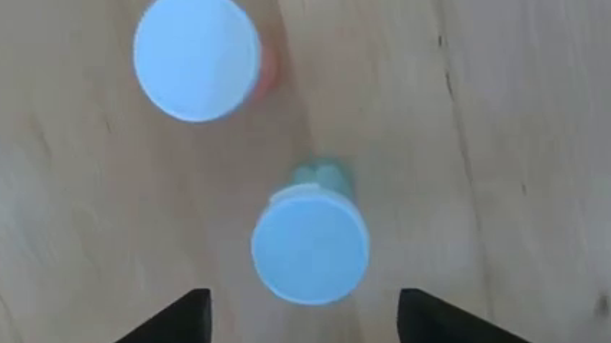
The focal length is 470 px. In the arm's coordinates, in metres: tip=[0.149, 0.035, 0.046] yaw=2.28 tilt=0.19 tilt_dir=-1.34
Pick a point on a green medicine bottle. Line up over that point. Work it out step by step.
Green medicine bottle: pixel (308, 244)
Spot straight below the gripper: (310, 311)
Error right in the picture: about -0.001 m
Error up in the picture: about 0.018 m
Picture right, in the arm's axes = (cos(yaw), sin(yaw)) = (cos(2.28), sin(2.28)) = (-0.651, 0.759)
Picture up, in the arm's axes = (-sin(yaw), cos(yaw)) = (-0.759, -0.651)
Move = error right * picture right + error up * picture up = -0.001 * (-0.651, 0.759) + 0.018 * (-0.759, -0.651) = (-0.013, -0.012) m
Goal = tip + move = (0.149, 0.035) + (-0.013, -0.012) = (0.136, 0.023) m
Distance to move = sqrt((-0.013)^2 + (-0.012)^2) = 0.018 m
Lined up before the move (within 0.02 m)? 0.018 < 0.02, so yes
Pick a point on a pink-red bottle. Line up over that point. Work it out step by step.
Pink-red bottle: pixel (194, 53)
Spot straight below the gripper: (310, 311)
Error right in the picture: about -0.025 m
Error up in the picture: about 0.057 m
Picture right, in the arm's axes = (cos(yaw), sin(yaw)) = (cos(2.28), sin(2.28)) = (-0.651, 0.759)
Picture up, in the arm's axes = (-sin(yaw), cos(yaw)) = (-0.759, -0.651)
Move = error right * picture right + error up * picture up = -0.025 * (-0.651, 0.759) + 0.057 * (-0.759, -0.651) = (-0.027, -0.056) m
Goal = tip + move = (0.149, 0.035) + (-0.027, -0.056) = (0.122, -0.021) m
Distance to move = sqrt((-0.027)^2 + (-0.056)^2) = 0.062 m
Lined up before the move (within 0.02 m)? 0.062 >= 0.02, so no
